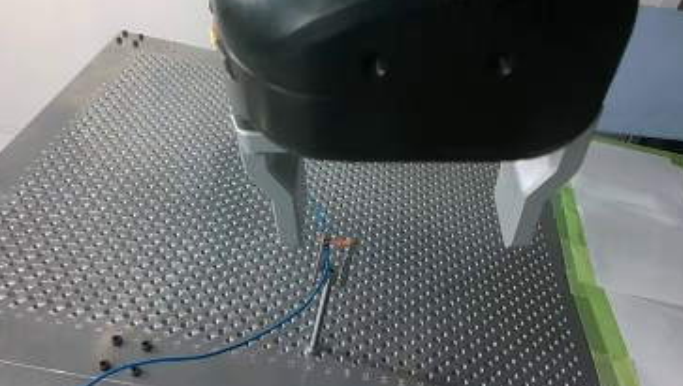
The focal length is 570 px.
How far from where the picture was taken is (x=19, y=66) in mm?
1709

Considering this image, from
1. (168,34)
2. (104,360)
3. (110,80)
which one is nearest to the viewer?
(104,360)

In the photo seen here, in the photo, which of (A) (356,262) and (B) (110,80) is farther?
(B) (110,80)

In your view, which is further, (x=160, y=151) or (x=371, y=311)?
(x=160, y=151)

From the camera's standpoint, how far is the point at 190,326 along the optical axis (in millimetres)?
615

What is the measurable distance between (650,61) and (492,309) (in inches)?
34.67

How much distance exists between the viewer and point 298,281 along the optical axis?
2.267 feet

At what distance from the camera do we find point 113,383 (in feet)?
1.805

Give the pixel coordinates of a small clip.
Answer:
(337, 243)

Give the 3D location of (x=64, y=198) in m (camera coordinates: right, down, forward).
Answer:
(-0.348, 0.007, 0.734)

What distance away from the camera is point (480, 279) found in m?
0.750

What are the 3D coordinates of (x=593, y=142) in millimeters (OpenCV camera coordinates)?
(495, -100, 1113)

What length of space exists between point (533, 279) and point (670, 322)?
0.618ft

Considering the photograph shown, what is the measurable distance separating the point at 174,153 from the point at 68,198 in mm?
162

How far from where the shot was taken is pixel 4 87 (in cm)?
176.7

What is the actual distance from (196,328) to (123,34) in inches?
27.69

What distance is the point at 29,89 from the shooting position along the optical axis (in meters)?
1.759

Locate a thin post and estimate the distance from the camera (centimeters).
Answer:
[318,324], 59.4 centimeters

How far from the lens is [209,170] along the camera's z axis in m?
0.828
